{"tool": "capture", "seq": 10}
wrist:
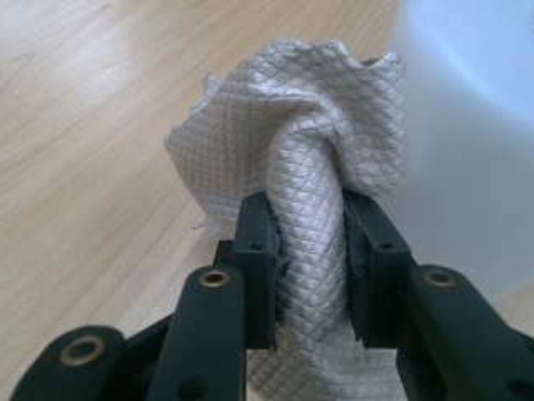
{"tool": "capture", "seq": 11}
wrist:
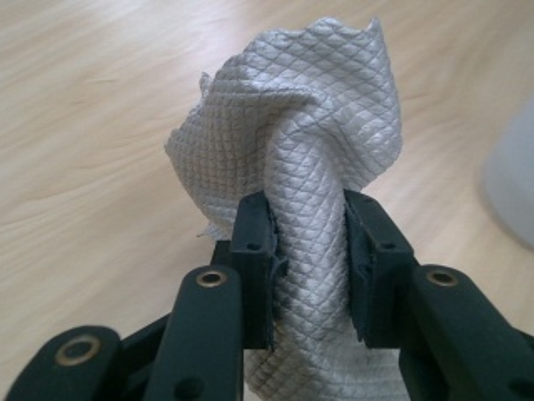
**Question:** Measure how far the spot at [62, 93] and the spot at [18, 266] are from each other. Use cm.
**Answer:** Approx. 12.5 centimeters

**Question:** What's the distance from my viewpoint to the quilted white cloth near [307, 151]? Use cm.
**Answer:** Approx. 8.9 centimeters

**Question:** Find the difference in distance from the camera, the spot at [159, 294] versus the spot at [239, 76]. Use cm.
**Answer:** Approx. 8.2 centimeters

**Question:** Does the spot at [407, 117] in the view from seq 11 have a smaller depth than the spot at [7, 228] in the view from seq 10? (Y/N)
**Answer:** N

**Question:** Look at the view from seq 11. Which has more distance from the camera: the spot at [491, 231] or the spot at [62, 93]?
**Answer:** The spot at [62, 93]

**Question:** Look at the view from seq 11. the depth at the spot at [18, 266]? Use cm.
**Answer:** Approx. 18.0 centimeters

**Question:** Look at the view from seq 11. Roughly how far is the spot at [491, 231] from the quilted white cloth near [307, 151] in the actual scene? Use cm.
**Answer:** Approx. 14.4 centimeters

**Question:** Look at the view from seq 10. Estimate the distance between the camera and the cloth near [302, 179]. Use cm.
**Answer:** Approx. 8.6 centimeters

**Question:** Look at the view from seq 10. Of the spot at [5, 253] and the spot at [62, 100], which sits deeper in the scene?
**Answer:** The spot at [62, 100]

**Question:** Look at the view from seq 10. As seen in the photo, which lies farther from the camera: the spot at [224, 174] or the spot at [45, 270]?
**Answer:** The spot at [45, 270]

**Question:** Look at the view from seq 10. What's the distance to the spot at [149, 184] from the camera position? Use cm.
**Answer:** Approx. 19.7 centimeters

